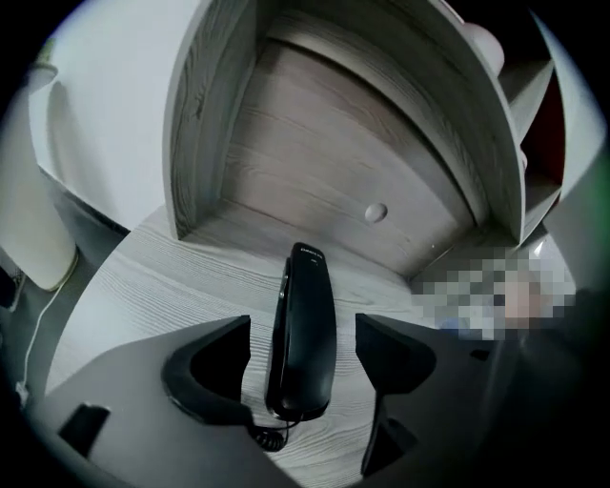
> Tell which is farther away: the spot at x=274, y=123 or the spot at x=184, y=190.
the spot at x=274, y=123
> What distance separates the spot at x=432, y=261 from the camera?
14.9 inches
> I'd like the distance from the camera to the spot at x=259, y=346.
5.2 inches
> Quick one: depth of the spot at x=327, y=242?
12.9 inches
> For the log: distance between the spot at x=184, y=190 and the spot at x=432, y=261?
24.3 inches
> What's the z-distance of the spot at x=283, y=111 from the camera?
6.5 inches
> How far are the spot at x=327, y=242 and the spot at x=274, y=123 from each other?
9.9 inches
